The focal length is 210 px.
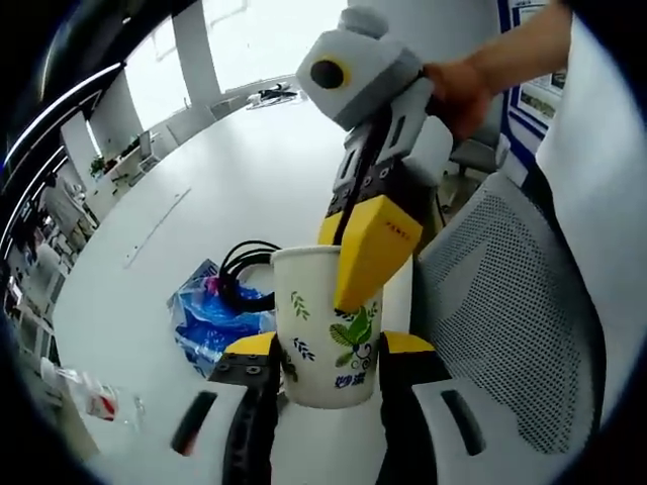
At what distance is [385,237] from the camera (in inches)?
3.19

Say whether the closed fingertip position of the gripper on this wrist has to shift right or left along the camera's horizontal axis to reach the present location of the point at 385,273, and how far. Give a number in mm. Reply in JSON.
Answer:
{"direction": "right", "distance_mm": 26}

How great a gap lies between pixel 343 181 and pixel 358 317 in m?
0.078

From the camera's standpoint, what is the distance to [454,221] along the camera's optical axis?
21.6 cm

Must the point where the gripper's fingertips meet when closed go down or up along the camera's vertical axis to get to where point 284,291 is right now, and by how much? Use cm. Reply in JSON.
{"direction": "up", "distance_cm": 2.7}

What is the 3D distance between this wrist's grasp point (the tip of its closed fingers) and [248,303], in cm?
14.4

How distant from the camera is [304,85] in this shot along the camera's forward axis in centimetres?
11.8

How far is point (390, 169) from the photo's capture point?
83 millimetres

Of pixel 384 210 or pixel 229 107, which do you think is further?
pixel 229 107

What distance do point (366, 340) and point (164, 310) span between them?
12.93 inches

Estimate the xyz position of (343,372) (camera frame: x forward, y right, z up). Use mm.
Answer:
(85, 6, -60)

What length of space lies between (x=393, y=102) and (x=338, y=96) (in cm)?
3.7

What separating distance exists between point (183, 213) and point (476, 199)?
1.821 ft

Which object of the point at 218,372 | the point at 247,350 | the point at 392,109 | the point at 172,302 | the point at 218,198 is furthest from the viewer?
the point at 218,198

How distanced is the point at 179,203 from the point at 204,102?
9.410 feet

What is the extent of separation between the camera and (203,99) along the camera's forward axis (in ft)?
6.951

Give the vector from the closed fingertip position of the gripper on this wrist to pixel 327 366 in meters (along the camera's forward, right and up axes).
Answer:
(-0.040, 0.001, -0.006)

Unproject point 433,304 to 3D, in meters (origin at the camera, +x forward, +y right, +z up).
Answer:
(0.219, 0.120, -0.074)

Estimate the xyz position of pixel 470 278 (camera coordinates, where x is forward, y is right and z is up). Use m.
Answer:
(0.175, 0.139, -0.037)

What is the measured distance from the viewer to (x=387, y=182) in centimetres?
8.1

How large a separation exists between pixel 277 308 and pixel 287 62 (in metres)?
2.681

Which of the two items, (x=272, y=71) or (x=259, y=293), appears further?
(x=272, y=71)

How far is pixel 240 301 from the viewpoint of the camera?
0.766 feet

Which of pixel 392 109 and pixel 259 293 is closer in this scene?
pixel 392 109

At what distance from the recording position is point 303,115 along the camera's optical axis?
821 mm

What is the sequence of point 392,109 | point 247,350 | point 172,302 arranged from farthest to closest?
1. point 172,302
2. point 392,109
3. point 247,350

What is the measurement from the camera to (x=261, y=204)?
0.394 metres
